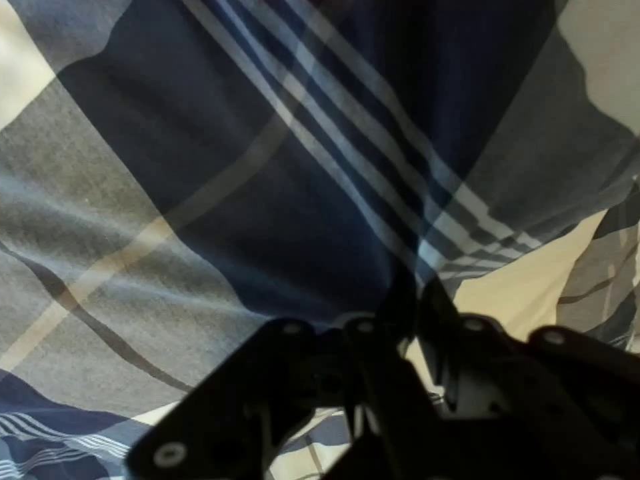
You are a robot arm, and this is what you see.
Estimate the distance that separates the point at x=78, y=461 and the point at x=625, y=246. Measure in inches.
About 35 inches.
Does the point at x=578, y=433 appear deeper in the image than the point at x=589, y=284?
No.
Which is further into the scene, the point at x=625, y=246 or the point at x=429, y=359?
The point at x=625, y=246.
Please tell me the depth of the point at x=563, y=427 as seen from the camera. Measure in inches.
About 3 inches.
the depth at the point at x=78, y=461? Measure in inches.
About 33 inches.
Looking at this photo, what's the depth of the point at x=37, y=446? Measure in inches.
About 32 inches.
Now find how far the point at x=578, y=433 is from the point at x=37, y=446. Measure in inches.
About 37 inches.
